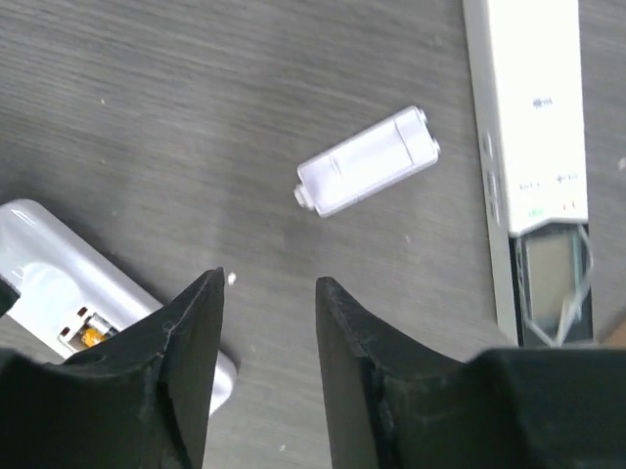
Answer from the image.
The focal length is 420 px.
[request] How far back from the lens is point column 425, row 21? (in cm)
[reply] 17.0
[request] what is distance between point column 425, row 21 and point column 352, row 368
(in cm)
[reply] 14.9
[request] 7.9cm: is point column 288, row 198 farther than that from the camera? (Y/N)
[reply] Y.
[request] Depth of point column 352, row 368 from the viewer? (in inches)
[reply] 2.9
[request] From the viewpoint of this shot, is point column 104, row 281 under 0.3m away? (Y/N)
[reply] Y.
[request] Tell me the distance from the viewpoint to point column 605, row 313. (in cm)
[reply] 20.3
